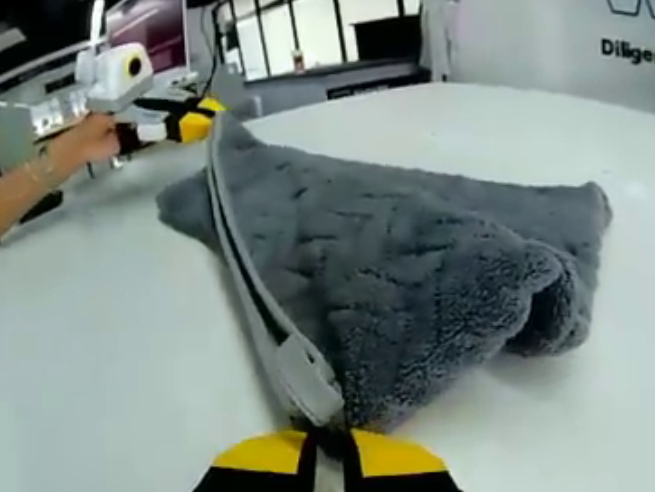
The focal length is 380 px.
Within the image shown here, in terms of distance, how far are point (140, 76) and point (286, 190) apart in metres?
0.28

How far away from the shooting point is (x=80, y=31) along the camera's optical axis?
14.706 feet

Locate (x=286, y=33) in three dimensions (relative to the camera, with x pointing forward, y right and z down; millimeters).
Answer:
(4985, -581, -3133)

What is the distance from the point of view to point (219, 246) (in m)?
0.28

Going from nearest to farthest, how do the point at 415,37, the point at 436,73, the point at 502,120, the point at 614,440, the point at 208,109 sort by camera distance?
1. the point at 614,440
2. the point at 208,109
3. the point at 502,120
4. the point at 436,73
5. the point at 415,37

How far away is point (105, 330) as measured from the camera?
0.671ft

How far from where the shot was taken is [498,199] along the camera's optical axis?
0.25 m

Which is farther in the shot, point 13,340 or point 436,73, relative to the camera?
point 436,73

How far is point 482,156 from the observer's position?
391 millimetres

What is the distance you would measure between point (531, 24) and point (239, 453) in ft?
9.16

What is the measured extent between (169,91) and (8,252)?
0.30 metres

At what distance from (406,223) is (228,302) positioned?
112 millimetres

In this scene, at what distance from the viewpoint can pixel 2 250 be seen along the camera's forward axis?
38.7 centimetres

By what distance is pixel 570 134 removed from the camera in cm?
45.5

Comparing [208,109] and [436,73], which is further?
[436,73]

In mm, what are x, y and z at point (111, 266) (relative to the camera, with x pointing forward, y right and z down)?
(283, -180, 16)

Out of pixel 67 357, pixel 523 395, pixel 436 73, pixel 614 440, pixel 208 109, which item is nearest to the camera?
pixel 614 440

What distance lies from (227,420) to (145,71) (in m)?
0.41

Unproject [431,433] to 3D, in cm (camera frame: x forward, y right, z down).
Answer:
(12.4, 3.8, 6.8)

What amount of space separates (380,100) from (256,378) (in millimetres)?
807

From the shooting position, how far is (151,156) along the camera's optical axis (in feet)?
2.29

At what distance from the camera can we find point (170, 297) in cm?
22.9

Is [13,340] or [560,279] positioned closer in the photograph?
[560,279]
